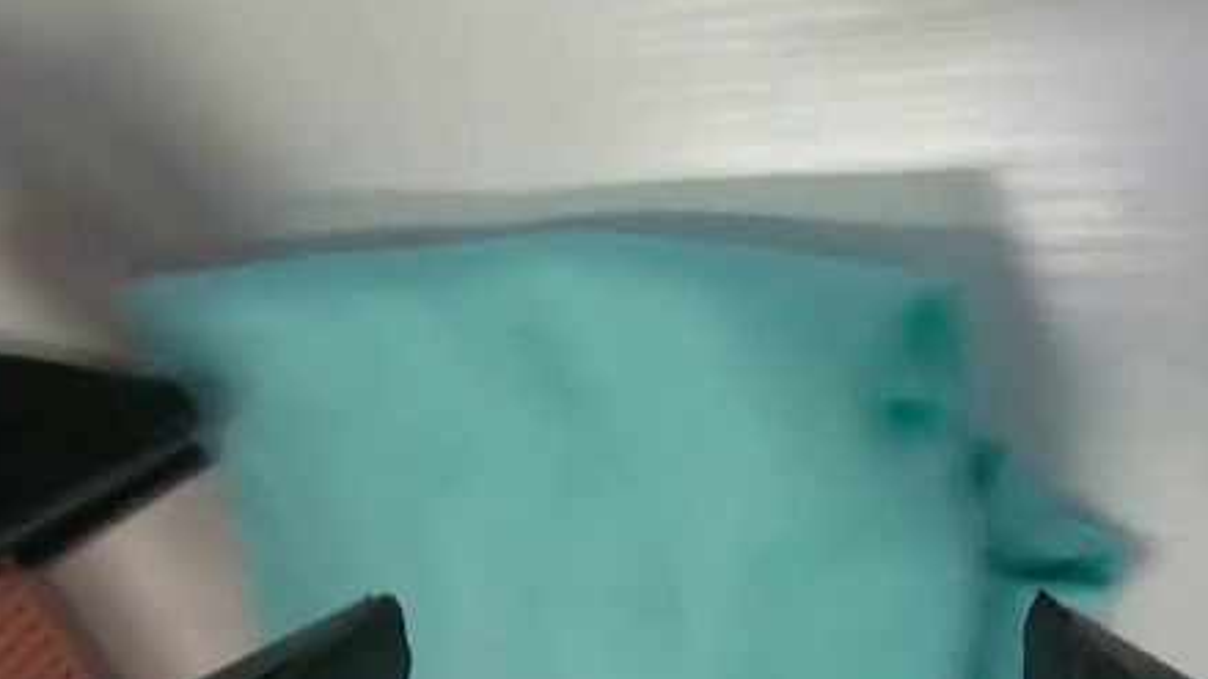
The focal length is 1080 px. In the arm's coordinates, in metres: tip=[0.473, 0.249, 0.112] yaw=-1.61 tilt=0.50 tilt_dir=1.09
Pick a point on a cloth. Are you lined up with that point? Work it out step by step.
Cloth: pixel (667, 490)
Spot straight below the gripper: (891, 379)
Gap right in the image: about -0.047 m
Gap up in the image: about -0.038 m
Image right, in the arm's axes = (cos(yaw), sin(yaw)) = (cos(-1.61), sin(-1.61)) = (-0.039, -0.999)
Image up, in the arm's axes = (-sin(yaw), cos(yaw)) = (0.999, -0.039)
Move = gap right * image right + gap up * image up = -0.047 * (-0.039, -0.999) + (-0.038) * (0.999, -0.039) = (-0.036, 0.048) m
Goal = tip + move = (0.473, 0.249) + (-0.036, 0.048) = (0.437, 0.297) m
Length of the move = sqrt((-0.036)^2 + 0.048^2) = 0.060 m
Lined up (within 0.02 m)? 0.060 >= 0.02, so no
